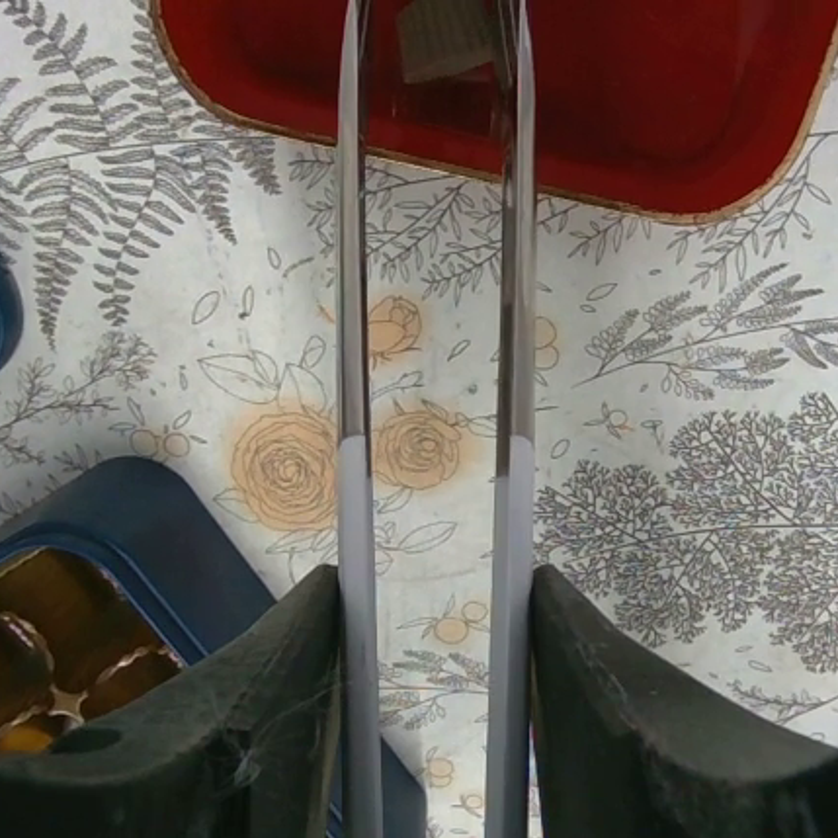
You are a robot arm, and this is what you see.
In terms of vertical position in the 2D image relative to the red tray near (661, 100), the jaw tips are further down.
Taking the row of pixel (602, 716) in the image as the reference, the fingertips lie above it.
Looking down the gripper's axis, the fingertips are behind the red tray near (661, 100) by 6 inches.
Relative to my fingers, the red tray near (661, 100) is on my right.
